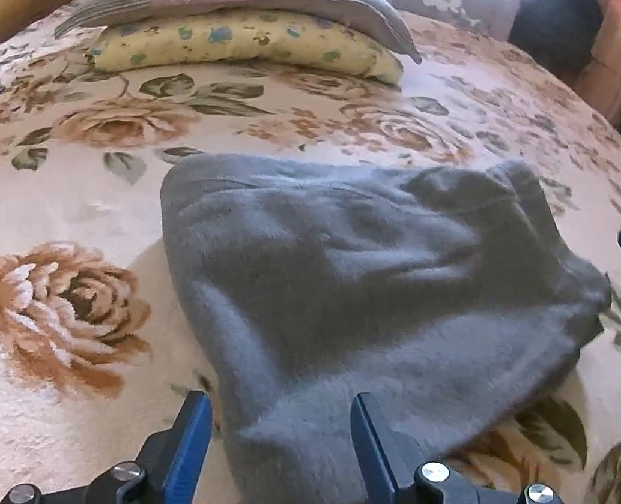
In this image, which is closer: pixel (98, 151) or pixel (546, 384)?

Pixel (546, 384)

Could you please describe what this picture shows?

A folded grey garment lies on a floral-patterned bed cover in front of a gripper's two fingers, with a yellow patterned cushion or pillow and another one stacked on it in the background.

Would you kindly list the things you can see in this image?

I can see a folded grey garment, a floral bed cover, two stacked pillow-like items and the two fingers of a gripper.

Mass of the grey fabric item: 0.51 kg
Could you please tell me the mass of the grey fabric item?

The grey fabric item has a mass of 0.51 kg.

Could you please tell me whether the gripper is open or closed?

It is open.

